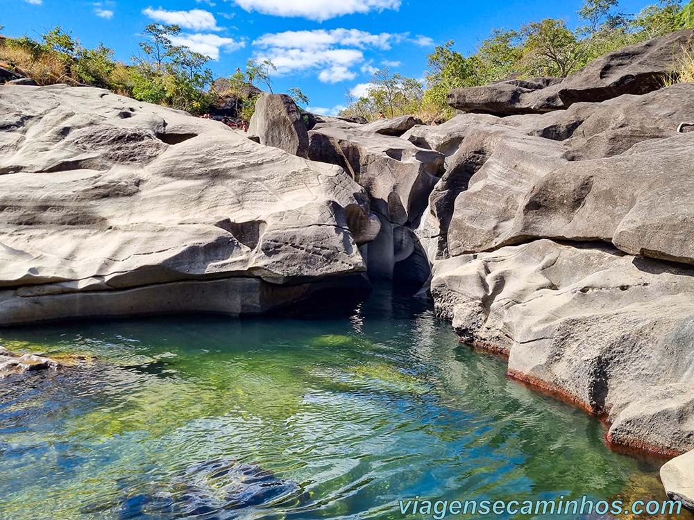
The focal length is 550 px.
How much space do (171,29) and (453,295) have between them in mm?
20160

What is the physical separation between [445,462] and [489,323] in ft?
13.6

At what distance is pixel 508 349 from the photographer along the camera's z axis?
903cm

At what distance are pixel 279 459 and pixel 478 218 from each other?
7.32m

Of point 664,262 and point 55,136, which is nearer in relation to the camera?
point 664,262

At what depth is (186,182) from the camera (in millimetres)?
11977

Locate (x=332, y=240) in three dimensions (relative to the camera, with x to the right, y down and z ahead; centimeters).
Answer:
(-28, -39, 1094)

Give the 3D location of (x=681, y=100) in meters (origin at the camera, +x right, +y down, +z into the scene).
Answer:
(6.68, -3.19, 10.98)

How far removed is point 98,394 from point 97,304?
3965mm

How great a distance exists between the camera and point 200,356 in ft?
29.2

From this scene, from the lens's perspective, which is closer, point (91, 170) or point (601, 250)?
point (601, 250)

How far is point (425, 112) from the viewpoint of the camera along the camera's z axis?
84.2 feet

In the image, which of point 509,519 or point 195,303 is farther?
point 195,303

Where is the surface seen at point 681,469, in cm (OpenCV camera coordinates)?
(280, 175, 461)

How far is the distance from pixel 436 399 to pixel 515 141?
23.5ft

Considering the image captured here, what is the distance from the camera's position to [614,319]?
6.63 m

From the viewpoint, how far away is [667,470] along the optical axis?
4.71 m

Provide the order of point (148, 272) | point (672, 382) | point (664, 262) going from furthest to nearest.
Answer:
point (148, 272) → point (664, 262) → point (672, 382)

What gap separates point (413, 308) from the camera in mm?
12938

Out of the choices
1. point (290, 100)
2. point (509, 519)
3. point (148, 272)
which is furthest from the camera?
point (290, 100)

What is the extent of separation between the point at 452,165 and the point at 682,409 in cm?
895

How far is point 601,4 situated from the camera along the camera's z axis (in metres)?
29.4

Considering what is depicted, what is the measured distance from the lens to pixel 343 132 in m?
17.7
